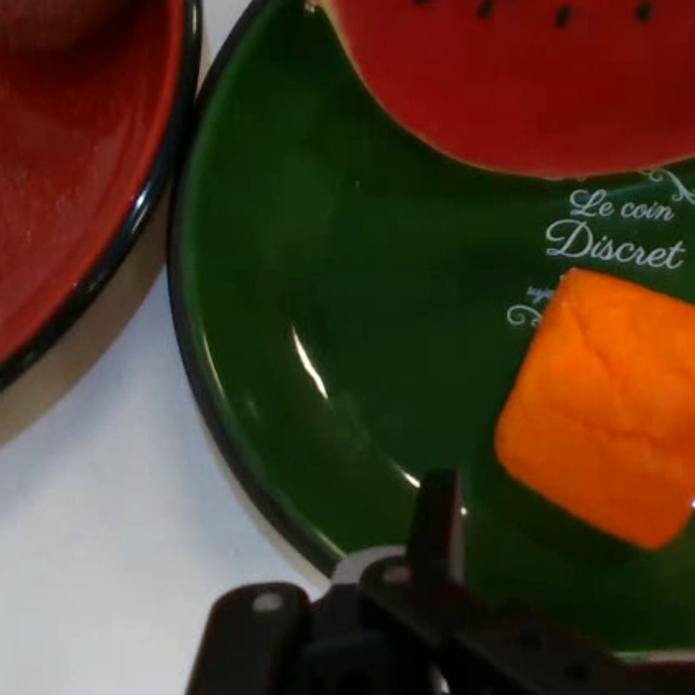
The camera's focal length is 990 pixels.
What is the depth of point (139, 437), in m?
0.28
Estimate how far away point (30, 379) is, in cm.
28.0
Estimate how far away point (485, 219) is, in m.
0.29
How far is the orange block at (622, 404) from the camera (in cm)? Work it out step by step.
Physical size ≈ 5.5 cm
Edges: (579, 517), (665, 294)
Size in the image = √((665 - 579)² + (517 - 294)²) = 239 px
Distance from the camera = focal length × physical size / size in the image = 990 × 5.5 / 239 = 22.8 cm
